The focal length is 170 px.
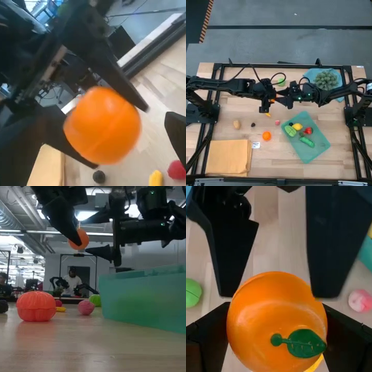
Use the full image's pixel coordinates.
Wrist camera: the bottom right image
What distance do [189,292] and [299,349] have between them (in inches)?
9.65

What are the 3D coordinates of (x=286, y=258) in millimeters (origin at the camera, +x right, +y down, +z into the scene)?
(13, -35, 290)

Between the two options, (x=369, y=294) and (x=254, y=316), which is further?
(x=369, y=294)

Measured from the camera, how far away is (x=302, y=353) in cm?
7.2

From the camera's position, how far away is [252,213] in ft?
1.06

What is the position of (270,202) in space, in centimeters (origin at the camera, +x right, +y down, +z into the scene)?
(-1.8, -14.8, 32.4)

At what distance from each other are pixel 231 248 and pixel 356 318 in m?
0.21

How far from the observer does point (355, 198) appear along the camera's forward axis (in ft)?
0.18

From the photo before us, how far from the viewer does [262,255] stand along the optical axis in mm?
296

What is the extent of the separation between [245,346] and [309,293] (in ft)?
0.13

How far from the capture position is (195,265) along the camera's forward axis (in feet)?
1.01

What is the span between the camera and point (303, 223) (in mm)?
303

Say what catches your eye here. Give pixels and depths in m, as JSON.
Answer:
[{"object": "small orange toy fruit", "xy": [275, 314], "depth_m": 0.072}]

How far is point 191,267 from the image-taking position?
1.014ft

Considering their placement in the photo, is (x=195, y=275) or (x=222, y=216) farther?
(x=195, y=275)

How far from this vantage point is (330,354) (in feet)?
0.28
